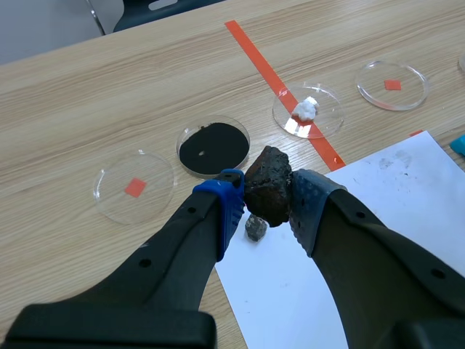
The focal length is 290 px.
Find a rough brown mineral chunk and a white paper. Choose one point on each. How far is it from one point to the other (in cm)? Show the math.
Rough brown mineral chunk: at (269, 177), depth ~ 12.4 cm
White paper: at (410, 185), depth ~ 31.2 cm
Gap across the image ~ 17.9 cm
Depth gap = 31.2 - 12.4 = 18.8 cm
Straight-line distance = sqrt(gap across the image**2 + depth gap**2) = sqrt(17.9**2 + 18.8**2) = 26.0 cm
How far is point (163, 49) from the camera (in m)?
0.444
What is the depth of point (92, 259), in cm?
28.3
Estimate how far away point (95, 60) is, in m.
0.436
